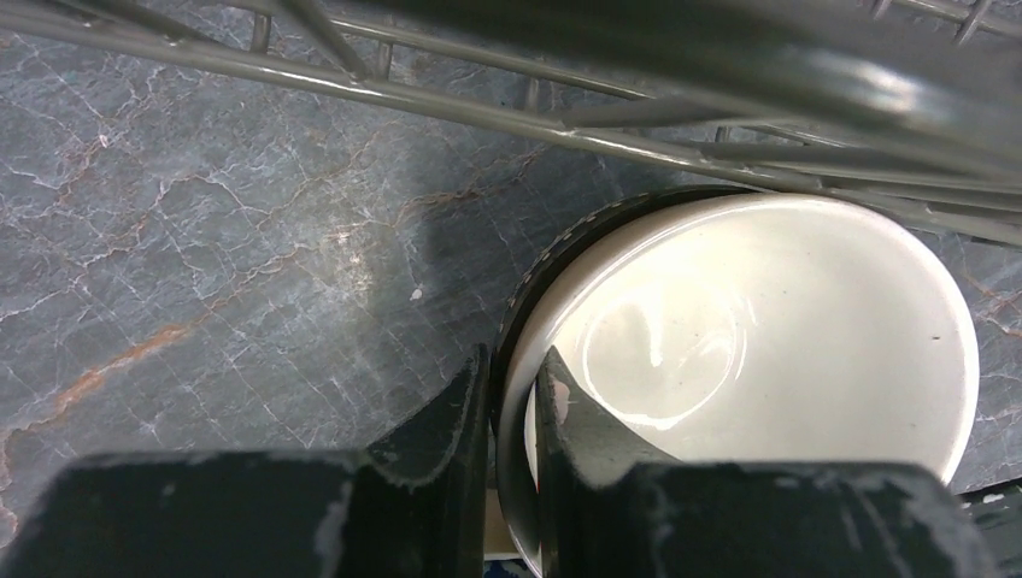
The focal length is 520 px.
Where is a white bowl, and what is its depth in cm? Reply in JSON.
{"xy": [753, 322], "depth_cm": 15.9}
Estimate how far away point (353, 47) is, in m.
0.162
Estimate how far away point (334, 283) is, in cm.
18.2
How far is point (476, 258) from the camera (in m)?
0.187
